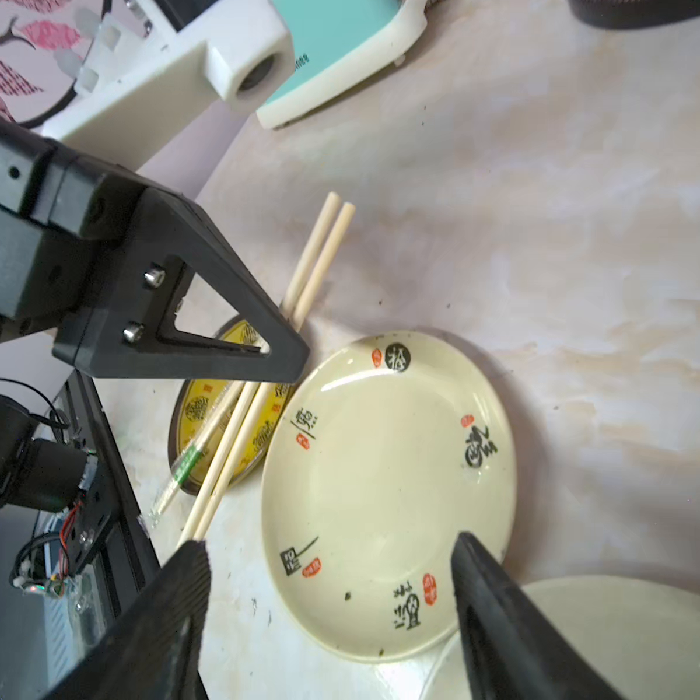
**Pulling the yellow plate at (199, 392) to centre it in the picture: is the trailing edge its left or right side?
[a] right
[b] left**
b

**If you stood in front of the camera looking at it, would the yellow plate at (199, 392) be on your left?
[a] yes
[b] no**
b

